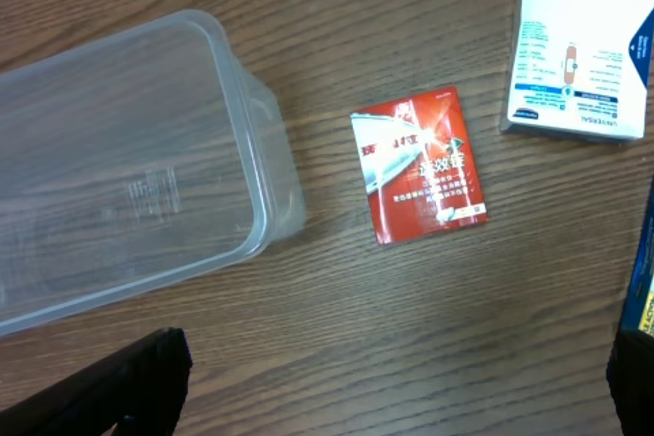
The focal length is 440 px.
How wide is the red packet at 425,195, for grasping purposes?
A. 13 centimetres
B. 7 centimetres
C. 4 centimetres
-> B. 7 centimetres
